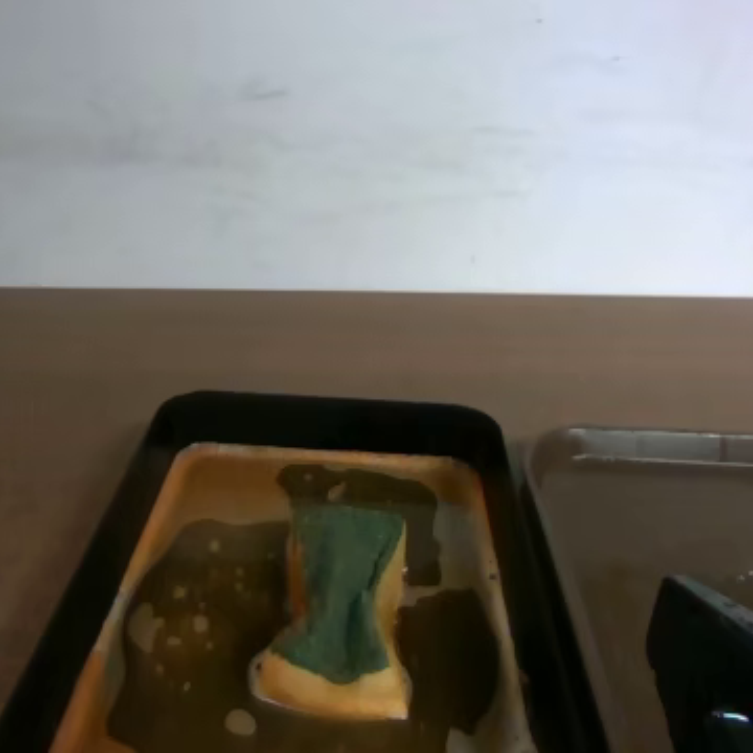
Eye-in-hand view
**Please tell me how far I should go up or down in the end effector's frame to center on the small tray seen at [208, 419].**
Down by 4.9 inches

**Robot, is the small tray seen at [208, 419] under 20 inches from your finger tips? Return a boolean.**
True

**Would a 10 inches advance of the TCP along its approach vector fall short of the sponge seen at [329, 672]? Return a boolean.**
False

